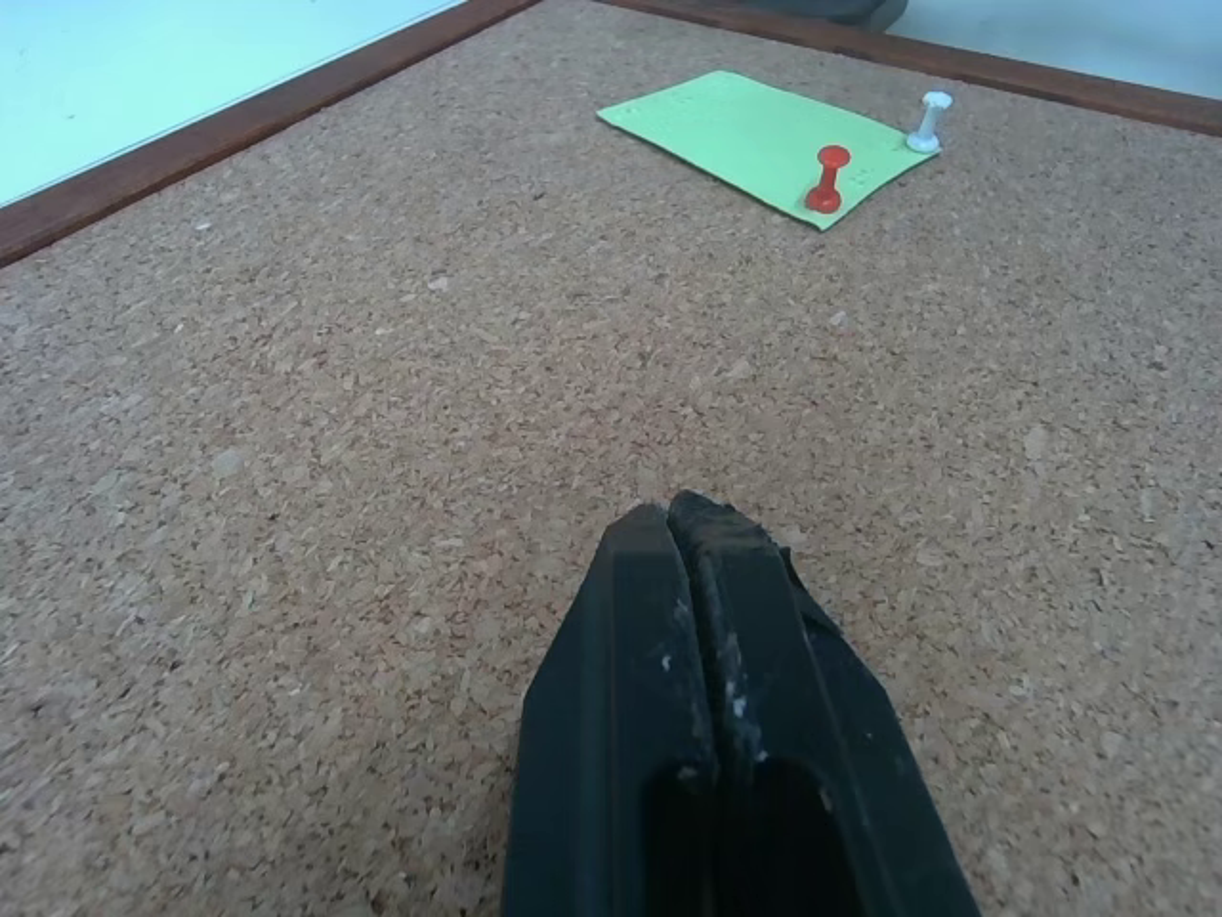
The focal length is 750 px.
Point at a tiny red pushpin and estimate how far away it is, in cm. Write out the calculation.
Pixel: (827, 176)
Endpoints: (820, 213), (835, 145)
Apparent size = sqrt((835 - 820)**2 + (213 - 145)**2) = 70 px
Physical size ~ 1.5 cm
Distance = focal length * physical size / apparent size = 750 * 1.5 / 70 = 16.1 cm
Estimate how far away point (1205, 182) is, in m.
0.177
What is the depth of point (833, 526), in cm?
10.9
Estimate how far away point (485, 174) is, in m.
0.175
